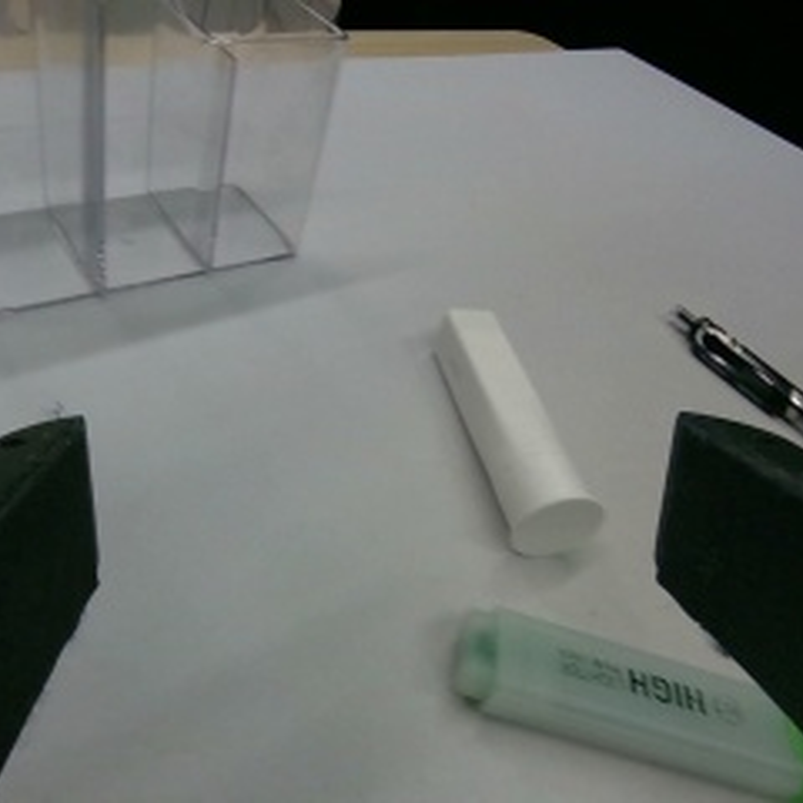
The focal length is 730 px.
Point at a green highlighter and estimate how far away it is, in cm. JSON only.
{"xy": [550, 677], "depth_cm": 16.7}
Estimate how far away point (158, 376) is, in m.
0.232
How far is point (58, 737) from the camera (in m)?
0.150
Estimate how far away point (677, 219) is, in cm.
39.5
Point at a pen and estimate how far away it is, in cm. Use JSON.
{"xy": [717, 349], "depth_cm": 29.7}
